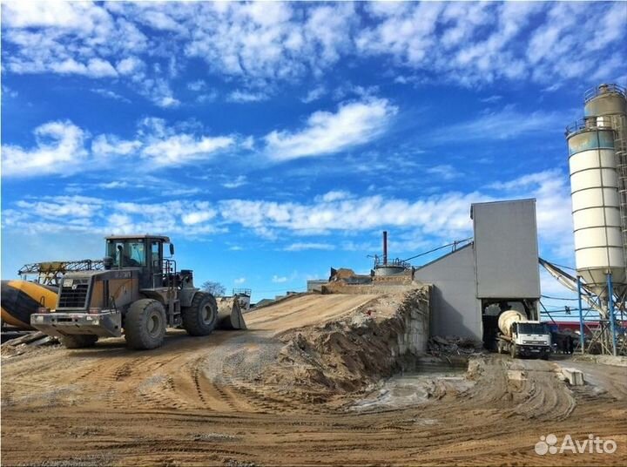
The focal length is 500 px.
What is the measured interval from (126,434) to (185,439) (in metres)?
1.00

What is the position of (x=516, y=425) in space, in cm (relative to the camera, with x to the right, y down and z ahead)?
(430, 406, 1051)

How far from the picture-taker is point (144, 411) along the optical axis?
945 centimetres

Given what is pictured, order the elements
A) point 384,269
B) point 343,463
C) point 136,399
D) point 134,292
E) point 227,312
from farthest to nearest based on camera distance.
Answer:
point 384,269 → point 227,312 → point 134,292 → point 136,399 → point 343,463

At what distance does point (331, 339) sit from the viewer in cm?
1670

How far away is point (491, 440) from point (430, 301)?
30165 millimetres

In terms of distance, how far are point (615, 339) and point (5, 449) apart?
114 feet

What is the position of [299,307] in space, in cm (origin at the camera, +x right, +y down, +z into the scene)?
(-86, 440, 2970)

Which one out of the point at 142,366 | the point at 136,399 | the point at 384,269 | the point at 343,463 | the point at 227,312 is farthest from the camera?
the point at 384,269

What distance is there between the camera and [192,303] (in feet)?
55.9

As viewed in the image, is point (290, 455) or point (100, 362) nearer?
point (290, 455)

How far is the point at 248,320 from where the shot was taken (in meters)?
24.4

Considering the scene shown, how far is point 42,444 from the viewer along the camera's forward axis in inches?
295

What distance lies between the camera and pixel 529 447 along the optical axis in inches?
327

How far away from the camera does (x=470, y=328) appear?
3762 cm

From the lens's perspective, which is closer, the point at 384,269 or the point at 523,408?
the point at 523,408

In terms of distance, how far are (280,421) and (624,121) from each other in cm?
3577

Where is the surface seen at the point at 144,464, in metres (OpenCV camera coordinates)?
(-2.32, 3.19, 6.85)

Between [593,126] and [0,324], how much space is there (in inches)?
1488

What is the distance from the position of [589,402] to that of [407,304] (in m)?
15.0

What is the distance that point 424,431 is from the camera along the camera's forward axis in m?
9.42

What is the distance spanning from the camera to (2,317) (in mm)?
20547

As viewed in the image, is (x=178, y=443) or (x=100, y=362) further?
(x=100, y=362)
